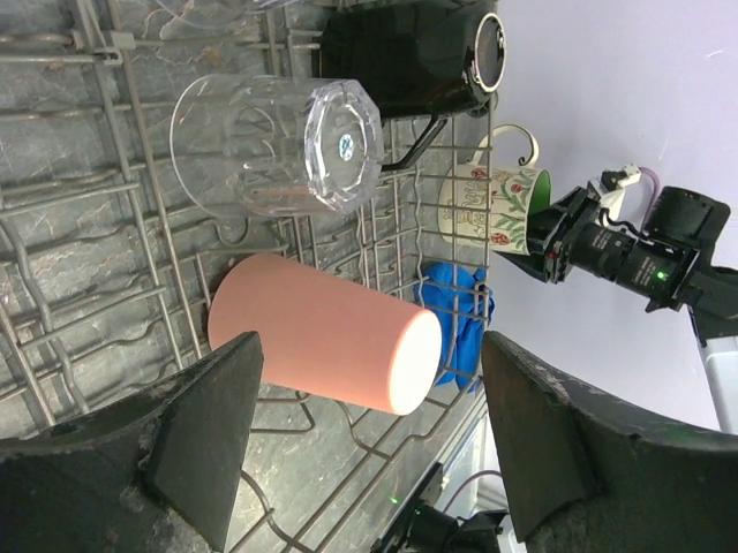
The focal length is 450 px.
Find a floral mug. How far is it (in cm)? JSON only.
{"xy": [519, 190], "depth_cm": 50.4}
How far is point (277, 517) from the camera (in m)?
0.396
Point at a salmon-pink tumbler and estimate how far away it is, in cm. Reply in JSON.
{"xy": [341, 340], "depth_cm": 24.0}
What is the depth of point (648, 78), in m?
0.577
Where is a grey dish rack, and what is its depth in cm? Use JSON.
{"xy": [113, 265], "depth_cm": 23.4}
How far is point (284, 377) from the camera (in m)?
0.267
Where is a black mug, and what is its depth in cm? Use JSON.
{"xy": [423, 57], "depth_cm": 28.3}
